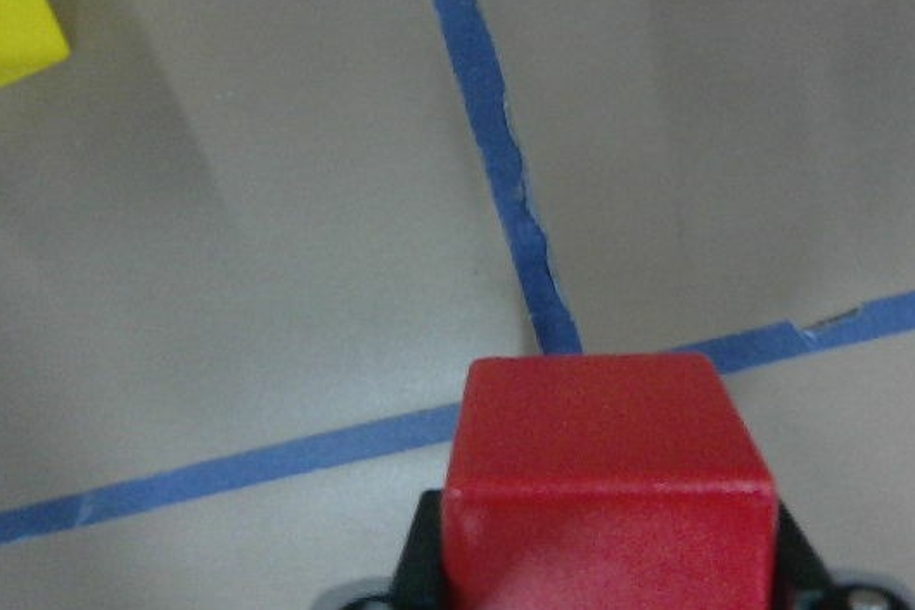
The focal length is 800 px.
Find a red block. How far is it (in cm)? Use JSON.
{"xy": [611, 508], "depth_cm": 11.8}
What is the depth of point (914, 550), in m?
0.21
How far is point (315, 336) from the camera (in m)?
0.20
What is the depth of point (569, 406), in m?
0.14
